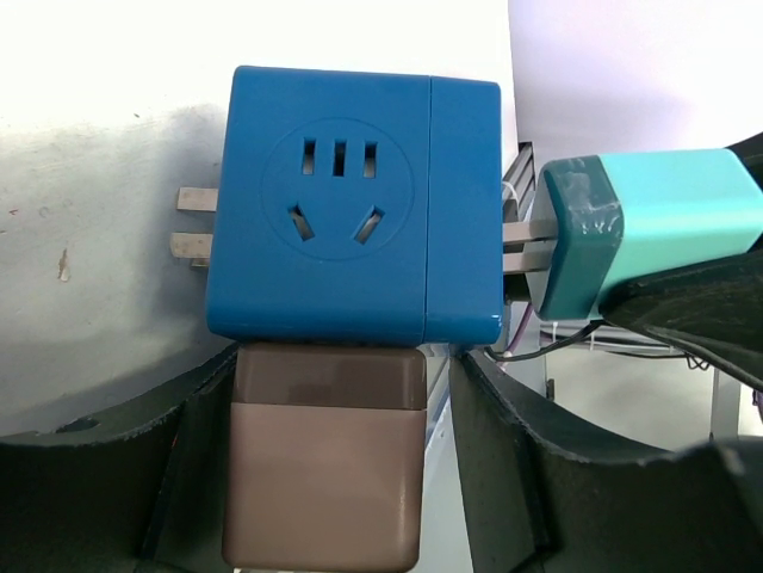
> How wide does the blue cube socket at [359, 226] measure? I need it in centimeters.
5.6
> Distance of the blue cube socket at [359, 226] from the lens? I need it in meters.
0.093
